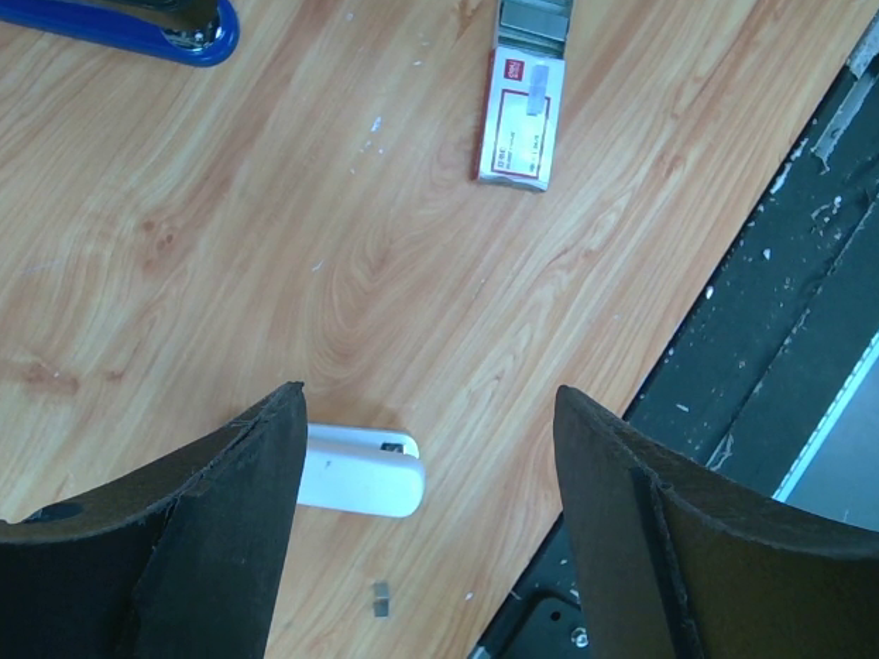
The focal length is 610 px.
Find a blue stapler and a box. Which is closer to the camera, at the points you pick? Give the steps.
Blue stapler: at (167, 20), depth ≈ 24.9 cm
Box: at (525, 119), depth ≈ 31.8 cm
Comparison: 24.9 < 31.8
Answer: blue stapler
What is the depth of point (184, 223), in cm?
30.6
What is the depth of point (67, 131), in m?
0.290
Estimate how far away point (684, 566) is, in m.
0.074
